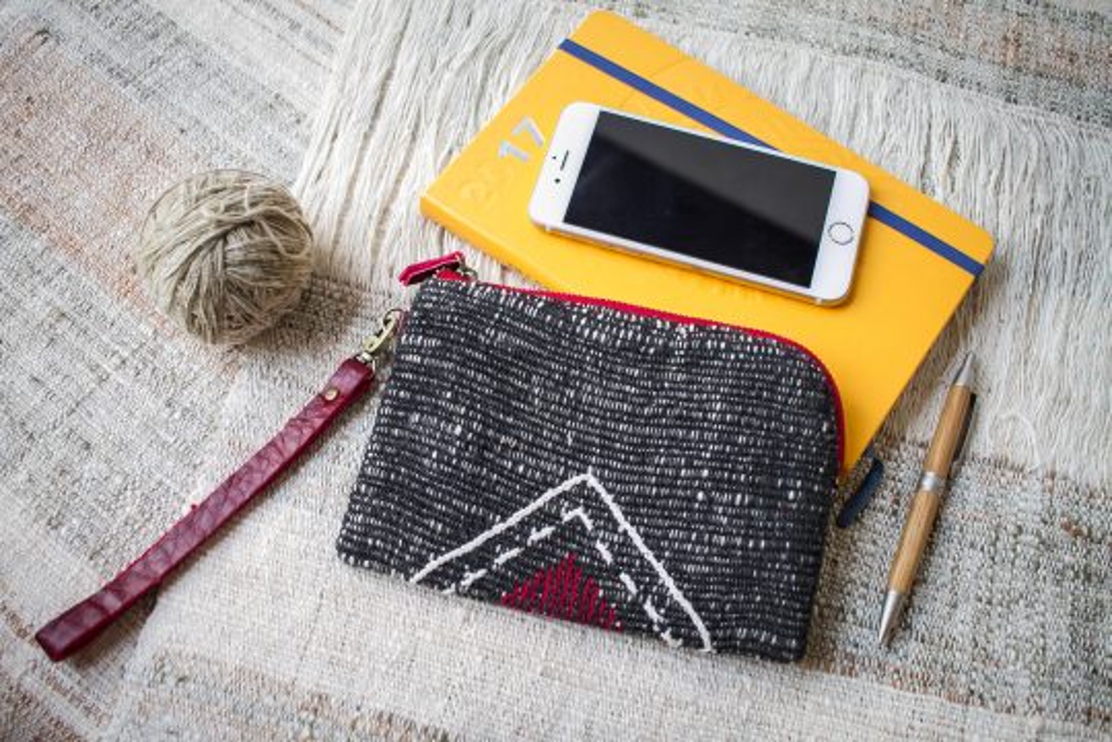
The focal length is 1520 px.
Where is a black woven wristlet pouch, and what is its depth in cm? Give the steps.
Position in the image: (602, 468)
Endpoints: (379, 419), (824, 514)
Apparent span = √((824 - 379)² + (514 - 419)²) = 455 px
Actual span ≈ 17.8 cm
Depth = focal length · actual span / apparent span = 1520 · 17.8 / 455 = 59.5 cm
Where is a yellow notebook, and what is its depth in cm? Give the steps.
Position in the image: (705, 99)
Endpoints: (495, 120), (948, 318)
Apparent span = √((948 - 495)² + (318 - 120)²) = 494 px
Actual span ≈ 21.2 cm
Depth = focal length · actual span / apparent span = 1520 · 21.2 / 494 = 65.2 cm
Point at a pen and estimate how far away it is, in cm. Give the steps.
Position in the image: (929, 495)
Endpoints: (882, 644), (970, 353)
Apparent span = √((970 - 882)² + (644 - 353)²) = 304 px
Actual span ≈ 12.2 cm
Depth = focal length · actual span / apparent span = 1520 · 12.2 / 304 = 61.0 cm
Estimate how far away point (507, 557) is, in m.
0.589
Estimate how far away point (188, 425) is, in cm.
62.7
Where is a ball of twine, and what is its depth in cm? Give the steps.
Position in the image: (225, 254)
Endpoints: (141, 279), (309, 231)
Apparent span = √((309 - 141)² + (279 - 231)²) = 175 px
Actual span ≈ 6.9 cm
Depth = focal length · actual span / apparent span = 1520 · 6.9 / 175 = 59.9 cm
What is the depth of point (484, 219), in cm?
65.4
